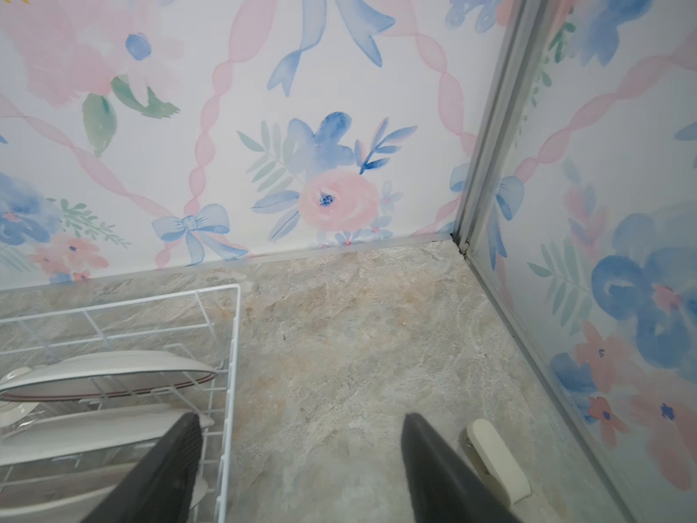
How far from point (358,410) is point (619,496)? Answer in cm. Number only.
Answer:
28.1
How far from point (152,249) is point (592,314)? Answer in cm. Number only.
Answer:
66.9
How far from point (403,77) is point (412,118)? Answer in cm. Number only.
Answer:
5.7
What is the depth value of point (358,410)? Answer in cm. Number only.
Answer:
35.7
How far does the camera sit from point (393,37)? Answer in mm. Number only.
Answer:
389
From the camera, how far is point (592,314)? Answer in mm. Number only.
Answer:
380
